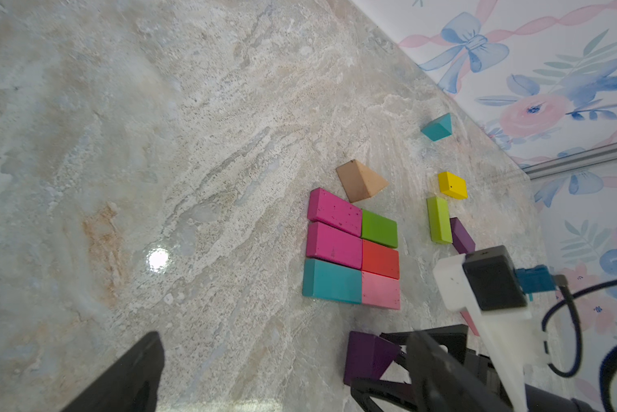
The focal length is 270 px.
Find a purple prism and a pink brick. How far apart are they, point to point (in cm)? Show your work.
Purple prism: at (372, 352), depth ~ 23.4 cm
Pink brick: at (331, 210), depth ~ 26.3 cm
Difference across the image ~ 11.6 cm
Depth difference = 26.3 - 23.4 = 2.9 cm
Distance = sqrt(difference across the image**2 + depth difference**2) = sqrt(11.6**2 + 2.9**2) = 12.0 cm
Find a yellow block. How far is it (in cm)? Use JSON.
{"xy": [451, 183], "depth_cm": 42.7}
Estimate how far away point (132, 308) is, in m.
0.167
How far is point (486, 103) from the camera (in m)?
0.604
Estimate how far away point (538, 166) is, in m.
0.756
